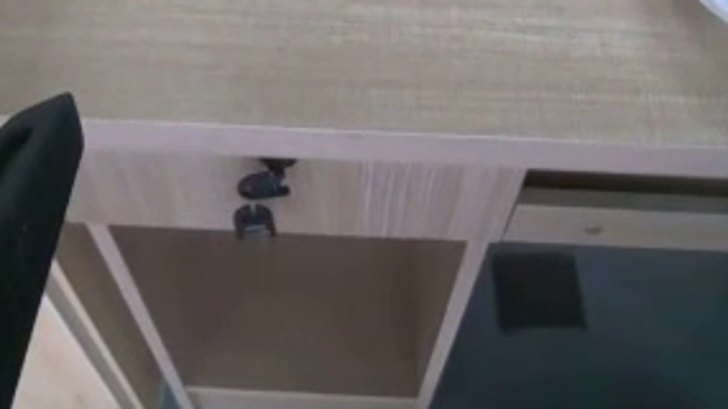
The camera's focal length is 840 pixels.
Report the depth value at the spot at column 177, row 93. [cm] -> Looks like 41cm.
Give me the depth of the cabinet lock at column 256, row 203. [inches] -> Approximately 18in.
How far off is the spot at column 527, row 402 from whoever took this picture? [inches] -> 41in.
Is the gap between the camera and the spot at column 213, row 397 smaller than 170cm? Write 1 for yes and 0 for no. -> 1
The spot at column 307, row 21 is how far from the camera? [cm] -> Roughly 44cm from the viewpoint.
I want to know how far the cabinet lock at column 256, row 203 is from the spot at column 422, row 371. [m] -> Straight line: 0.44m.
